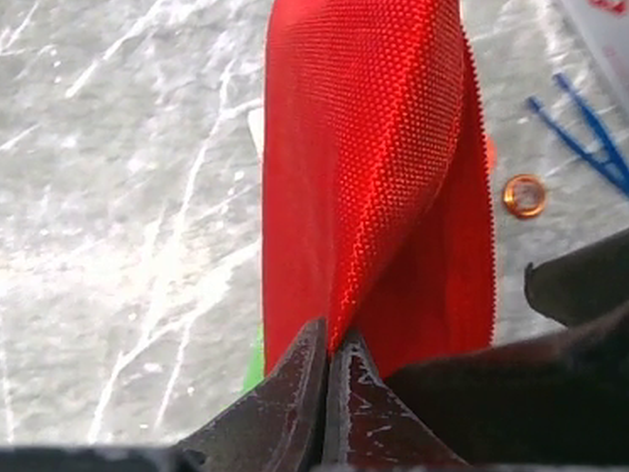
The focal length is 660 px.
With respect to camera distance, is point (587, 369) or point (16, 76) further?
point (16, 76)

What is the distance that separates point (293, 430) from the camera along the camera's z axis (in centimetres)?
8.5

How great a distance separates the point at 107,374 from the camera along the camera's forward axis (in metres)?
0.353

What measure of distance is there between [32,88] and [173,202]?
0.098 m

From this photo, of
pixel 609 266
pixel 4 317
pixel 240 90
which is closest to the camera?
pixel 609 266

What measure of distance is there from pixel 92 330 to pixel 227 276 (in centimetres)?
7.6

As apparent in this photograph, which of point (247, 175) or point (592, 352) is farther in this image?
point (247, 175)

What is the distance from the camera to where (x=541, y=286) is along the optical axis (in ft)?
0.658

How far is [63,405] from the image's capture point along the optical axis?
34.8 cm

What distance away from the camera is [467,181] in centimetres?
15.8

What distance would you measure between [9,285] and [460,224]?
0.277 m

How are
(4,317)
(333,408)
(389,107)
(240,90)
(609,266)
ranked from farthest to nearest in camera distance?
(240,90), (4,317), (609,266), (389,107), (333,408)

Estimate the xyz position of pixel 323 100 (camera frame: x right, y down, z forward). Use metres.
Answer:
(0.002, -0.028, 0.139)

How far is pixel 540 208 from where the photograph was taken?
381 millimetres

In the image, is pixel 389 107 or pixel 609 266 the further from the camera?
pixel 609 266

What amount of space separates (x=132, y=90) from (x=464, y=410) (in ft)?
0.986

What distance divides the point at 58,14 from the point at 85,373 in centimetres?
19.9

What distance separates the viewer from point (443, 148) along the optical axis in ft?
0.409

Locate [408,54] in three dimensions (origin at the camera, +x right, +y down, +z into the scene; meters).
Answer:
(0.016, -0.031, 0.115)

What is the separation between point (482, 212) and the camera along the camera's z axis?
16.1cm

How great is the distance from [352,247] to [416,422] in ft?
0.135

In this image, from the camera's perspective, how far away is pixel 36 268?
35.9 centimetres

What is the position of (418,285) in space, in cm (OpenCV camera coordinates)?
(2.6, 1.2, 16.4)
